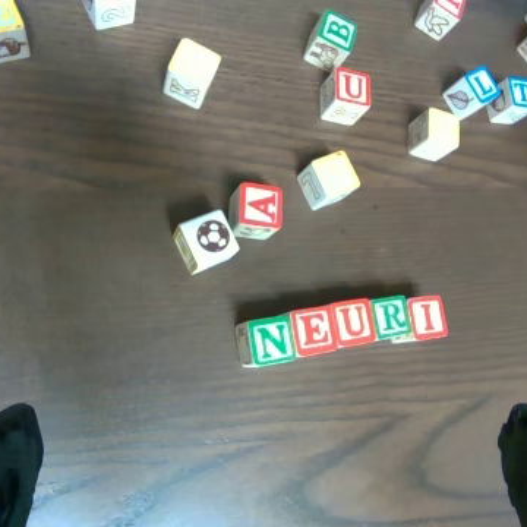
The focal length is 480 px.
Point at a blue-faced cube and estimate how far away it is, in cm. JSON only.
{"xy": [516, 104], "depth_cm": 42.4}
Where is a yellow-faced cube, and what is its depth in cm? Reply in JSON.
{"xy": [434, 126], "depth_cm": 38.5}
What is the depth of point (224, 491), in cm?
30.1
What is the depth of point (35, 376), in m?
0.280
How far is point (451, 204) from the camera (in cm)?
41.2
